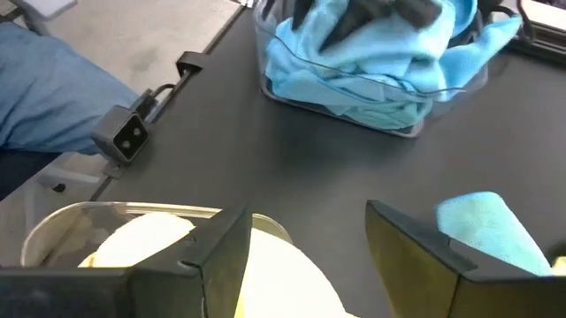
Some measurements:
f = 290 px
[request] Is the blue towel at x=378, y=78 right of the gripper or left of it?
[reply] Right.
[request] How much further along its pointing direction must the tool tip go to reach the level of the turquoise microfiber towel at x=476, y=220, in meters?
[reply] 0.133 m.
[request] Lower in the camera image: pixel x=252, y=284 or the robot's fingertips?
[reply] Pixel x=252, y=284.
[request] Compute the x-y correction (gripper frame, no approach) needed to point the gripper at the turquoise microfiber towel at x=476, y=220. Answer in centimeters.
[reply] Right by 16.8 cm / down by 8.9 cm.
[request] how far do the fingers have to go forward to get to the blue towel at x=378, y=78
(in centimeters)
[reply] 19.5 cm.
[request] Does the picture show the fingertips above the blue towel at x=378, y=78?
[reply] No.
